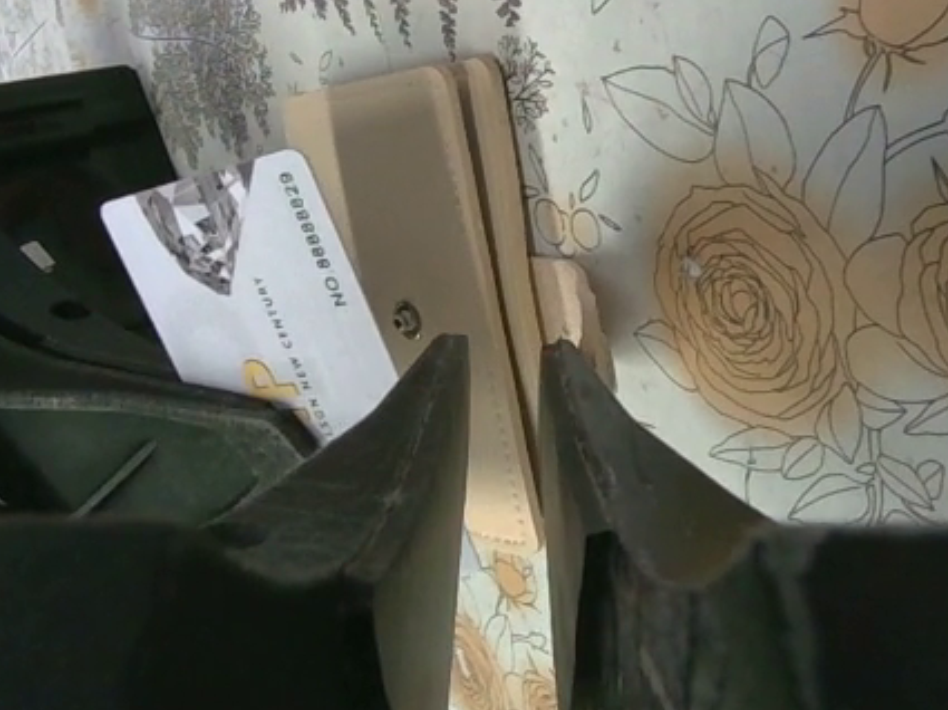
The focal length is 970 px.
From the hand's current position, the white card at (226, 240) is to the left.
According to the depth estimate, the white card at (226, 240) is 6.8 in from the camera.
